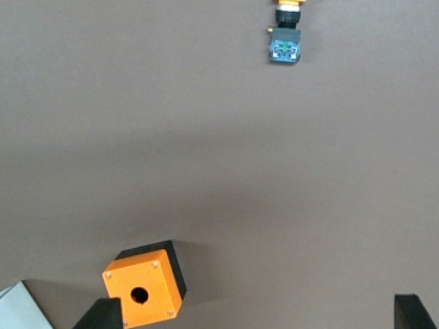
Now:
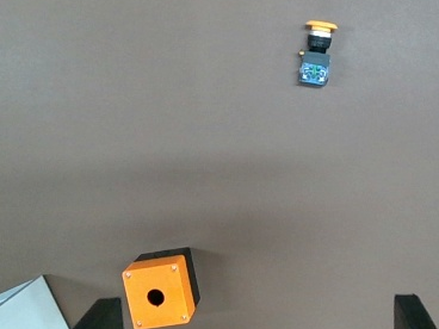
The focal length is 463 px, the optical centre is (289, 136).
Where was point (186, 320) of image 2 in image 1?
[173, 314]
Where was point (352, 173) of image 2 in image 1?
[333, 151]
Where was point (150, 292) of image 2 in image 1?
[134, 290]
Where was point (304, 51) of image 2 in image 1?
[273, 28]
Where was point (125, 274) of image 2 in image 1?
[106, 274]
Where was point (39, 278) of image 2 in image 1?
[19, 284]
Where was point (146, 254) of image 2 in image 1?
[126, 251]
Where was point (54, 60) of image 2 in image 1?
[7, 56]
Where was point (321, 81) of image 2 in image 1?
[293, 58]
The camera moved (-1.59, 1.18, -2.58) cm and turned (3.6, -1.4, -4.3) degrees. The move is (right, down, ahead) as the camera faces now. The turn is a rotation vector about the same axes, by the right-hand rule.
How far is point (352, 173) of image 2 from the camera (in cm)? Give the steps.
In image 1: (333, 151)
Lens distortion: small
Without the rotation = (333, 151) rotated by (-3.6, 1.4, 4.3) degrees = (342, 184)
Disparity in y = 184 − 173 = 11 px
Pixels from centre = 184 − 136 = 48 px
Depth = (focal length × move down − pixels from centre × move ahead) / disparity = (463 × 1.18 − 48 × (-2.58)) / 11 = (546.34 − (-123.84)) / 11 = 670.18 / 11 = 60.9 cm
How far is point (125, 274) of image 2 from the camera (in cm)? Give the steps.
In image 1: (106, 274)
Lens distortion: small
Without the rotation = (106, 274) rotated by (-3.6, 1.4, 4.3) degrees = (104, 291)
Disparity in x = 104 − 125 = -21 px
Pixels from centre = 104 − 289 = -185 px
Depth = (focal length × move right − pixels from centre × move ahead) / disparity = (463 × (-1.59) − (-185) × (-2.58)) / (-21) = (-736.17 − 477.3) / (-21) = -1213.47 / (-21) = 57.8 cm
